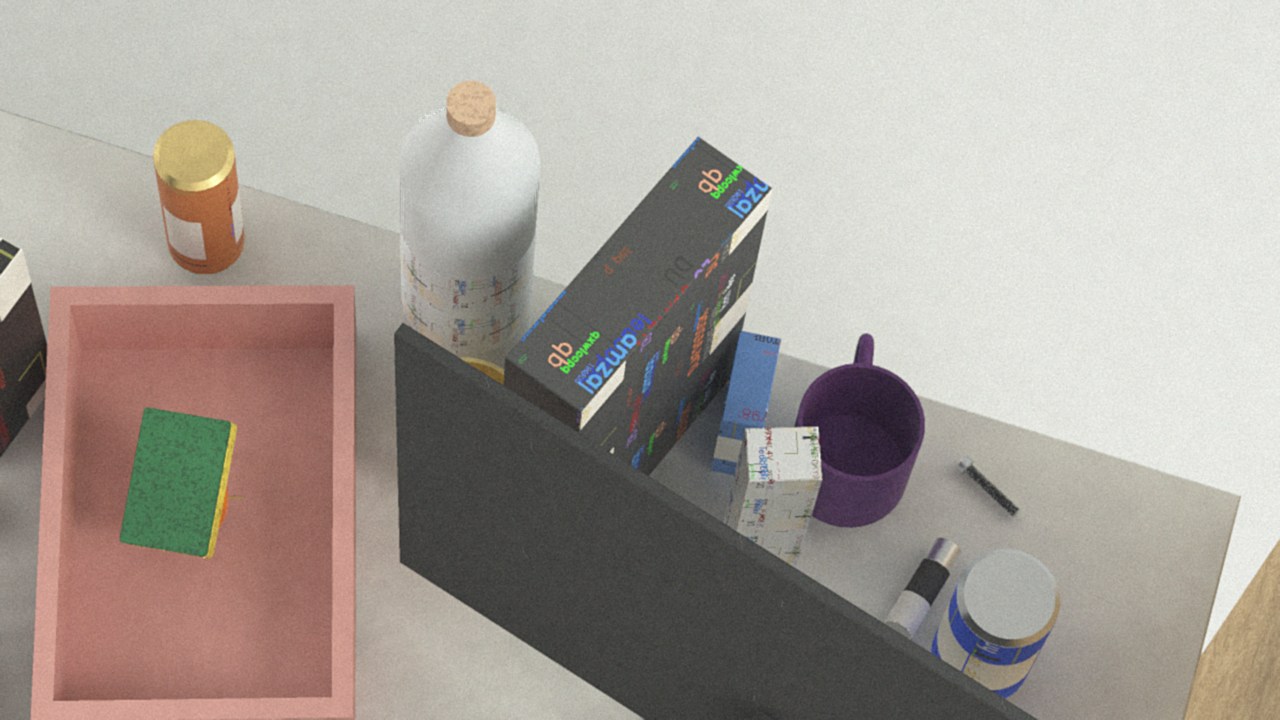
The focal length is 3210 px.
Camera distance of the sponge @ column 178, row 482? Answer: ~6.7 ft
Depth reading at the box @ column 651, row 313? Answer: ~6.3 ft
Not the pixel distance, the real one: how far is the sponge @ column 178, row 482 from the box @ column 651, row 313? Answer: ~1.2 ft
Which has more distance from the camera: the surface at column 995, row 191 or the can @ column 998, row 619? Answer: The surface at column 995, row 191
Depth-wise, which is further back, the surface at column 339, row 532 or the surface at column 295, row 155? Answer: The surface at column 295, row 155
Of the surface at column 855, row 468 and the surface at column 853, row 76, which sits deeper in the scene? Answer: The surface at column 853, row 76
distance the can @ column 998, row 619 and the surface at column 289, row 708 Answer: ~1.5 ft
